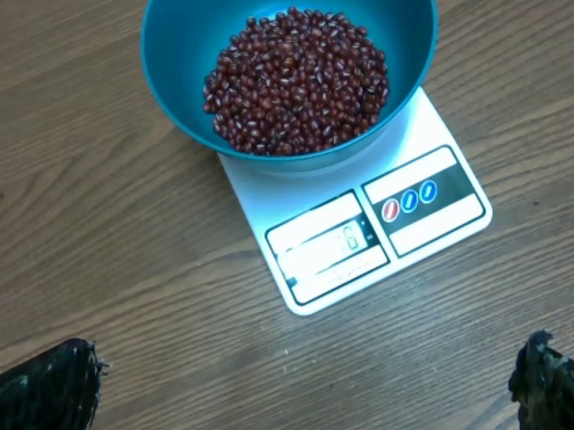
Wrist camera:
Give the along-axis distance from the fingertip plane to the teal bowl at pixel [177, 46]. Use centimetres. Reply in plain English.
About 22.2 centimetres along the axis.
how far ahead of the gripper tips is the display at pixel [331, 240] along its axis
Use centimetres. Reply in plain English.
18.6 centimetres along the approach axis.
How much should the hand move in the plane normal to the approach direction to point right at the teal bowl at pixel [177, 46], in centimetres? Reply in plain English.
Move 8.5 centimetres to the left and 4.3 centimetres up.
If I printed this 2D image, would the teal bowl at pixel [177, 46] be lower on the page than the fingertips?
Nope.
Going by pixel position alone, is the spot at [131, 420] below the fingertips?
Yep.
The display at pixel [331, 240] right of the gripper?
yep
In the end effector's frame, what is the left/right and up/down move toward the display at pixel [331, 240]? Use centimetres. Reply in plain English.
In the gripper's frame, pointing the fingers straight at the display at pixel [331, 240] calls for a shift of 1.4 centimetres to the right and 7.6 centimetres down.
